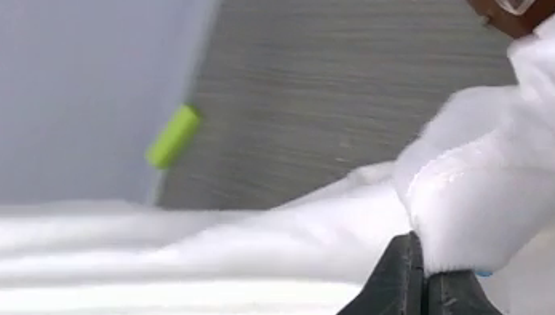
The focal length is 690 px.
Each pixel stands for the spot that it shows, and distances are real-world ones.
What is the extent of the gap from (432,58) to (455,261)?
0.49 metres

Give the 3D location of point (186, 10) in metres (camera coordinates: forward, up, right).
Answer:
(0.900, 0.180, -0.105)

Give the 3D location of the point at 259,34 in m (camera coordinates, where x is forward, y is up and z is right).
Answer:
(0.768, 0.132, -0.015)

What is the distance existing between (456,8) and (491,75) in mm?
80

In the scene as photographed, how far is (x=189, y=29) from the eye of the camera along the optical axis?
858 millimetres

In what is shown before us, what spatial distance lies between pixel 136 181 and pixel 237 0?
0.24 meters

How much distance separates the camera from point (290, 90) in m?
0.71

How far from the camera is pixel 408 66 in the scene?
2.019ft

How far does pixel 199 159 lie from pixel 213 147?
0.075ft

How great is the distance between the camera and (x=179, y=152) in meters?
0.81

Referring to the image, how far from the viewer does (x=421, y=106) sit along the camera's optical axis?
59.2cm

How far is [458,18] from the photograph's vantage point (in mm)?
590

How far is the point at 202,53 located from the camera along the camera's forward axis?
2.722ft

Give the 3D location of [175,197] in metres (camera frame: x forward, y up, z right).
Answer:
(0.792, -0.044, -0.105)

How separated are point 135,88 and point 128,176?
0.10 m

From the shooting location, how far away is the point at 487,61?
1.831ft

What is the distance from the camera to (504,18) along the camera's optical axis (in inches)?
20.10
